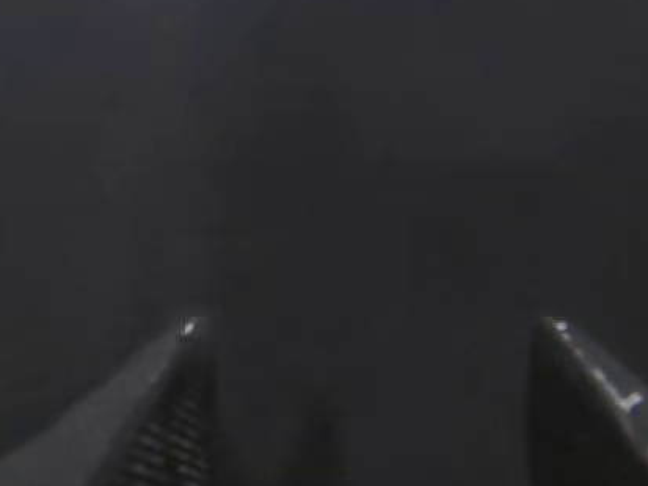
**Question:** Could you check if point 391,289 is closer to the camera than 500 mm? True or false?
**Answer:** True.

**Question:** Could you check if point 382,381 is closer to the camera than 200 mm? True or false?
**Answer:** False.

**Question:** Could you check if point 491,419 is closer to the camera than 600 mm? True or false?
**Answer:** True.

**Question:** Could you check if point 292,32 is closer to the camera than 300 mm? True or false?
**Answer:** False.

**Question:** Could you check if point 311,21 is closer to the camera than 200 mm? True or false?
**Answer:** False.

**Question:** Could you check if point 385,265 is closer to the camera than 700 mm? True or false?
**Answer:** True.

